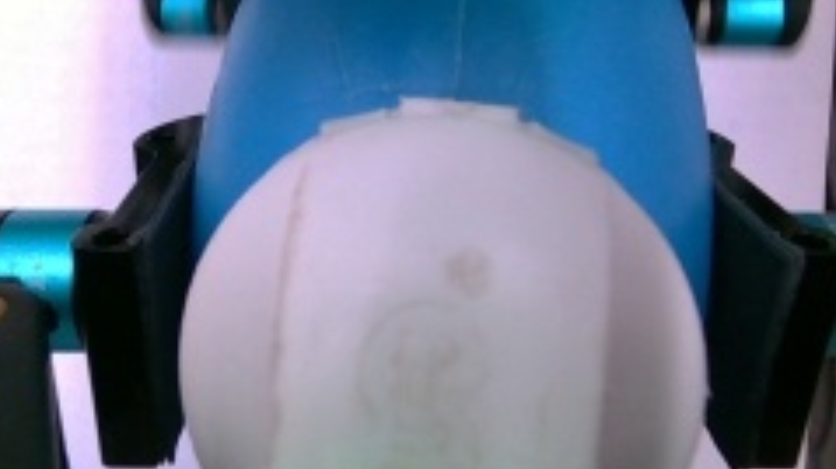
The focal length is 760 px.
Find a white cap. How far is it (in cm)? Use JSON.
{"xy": [445, 358], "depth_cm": 5.7}
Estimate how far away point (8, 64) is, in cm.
35.6
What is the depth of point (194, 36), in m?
0.154
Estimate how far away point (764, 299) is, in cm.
7.9
